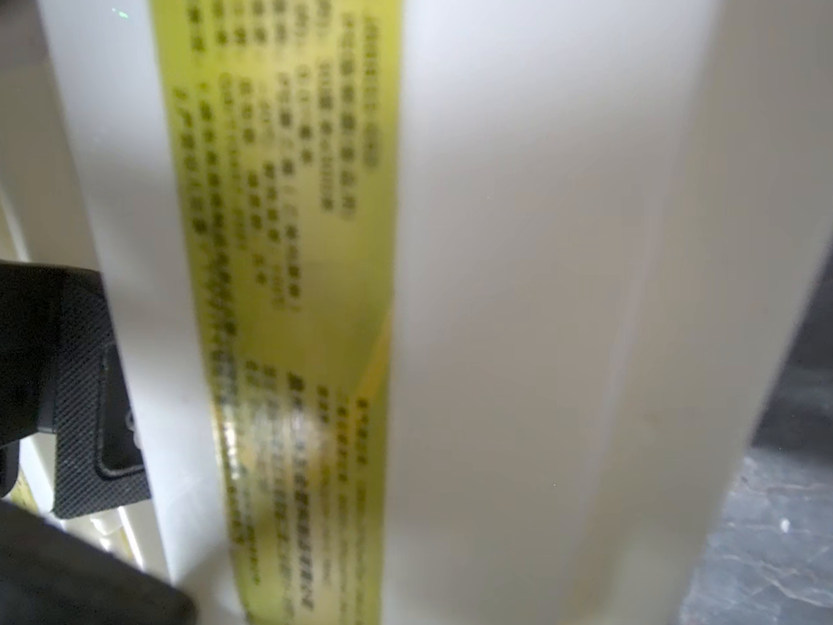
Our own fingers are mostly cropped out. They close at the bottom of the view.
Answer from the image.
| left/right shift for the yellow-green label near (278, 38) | Left 0.6 inches |
